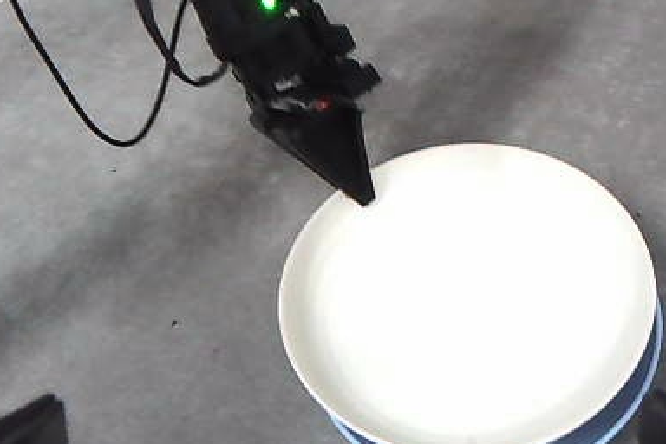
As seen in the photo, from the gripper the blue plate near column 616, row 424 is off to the right.
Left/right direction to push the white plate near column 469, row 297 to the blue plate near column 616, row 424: right.
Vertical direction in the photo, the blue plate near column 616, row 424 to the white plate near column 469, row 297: up.
